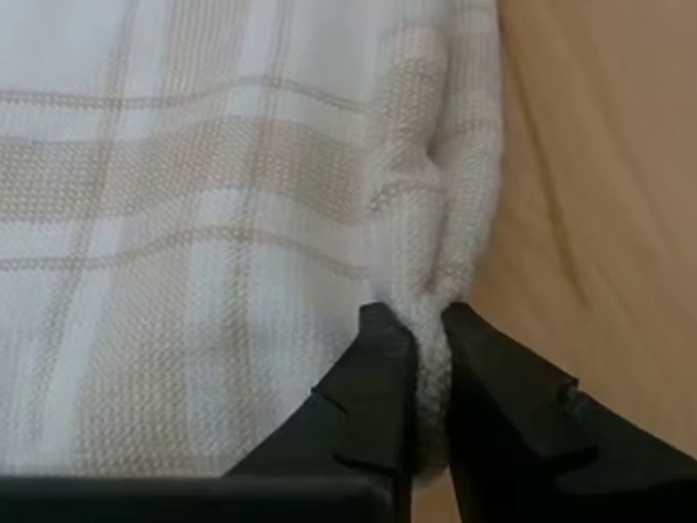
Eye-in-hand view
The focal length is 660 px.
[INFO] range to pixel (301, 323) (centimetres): 12.0
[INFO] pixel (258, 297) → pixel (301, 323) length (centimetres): 0.9
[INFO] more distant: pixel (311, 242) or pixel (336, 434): pixel (311, 242)
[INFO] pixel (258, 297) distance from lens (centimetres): 12.2
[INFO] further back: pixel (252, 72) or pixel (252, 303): pixel (252, 72)
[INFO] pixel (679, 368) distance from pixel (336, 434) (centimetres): 9.9
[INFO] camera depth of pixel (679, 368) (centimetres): 13.6
